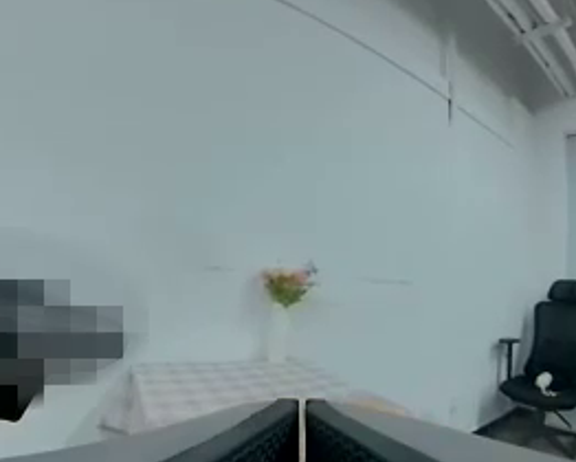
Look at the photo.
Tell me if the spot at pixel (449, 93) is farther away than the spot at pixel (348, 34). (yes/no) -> yes
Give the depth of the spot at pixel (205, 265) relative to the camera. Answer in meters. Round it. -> around 1.0 metres
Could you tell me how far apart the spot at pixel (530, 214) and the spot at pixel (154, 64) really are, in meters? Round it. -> around 2.7 metres
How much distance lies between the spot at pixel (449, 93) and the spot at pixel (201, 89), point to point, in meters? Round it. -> around 1.4 metres
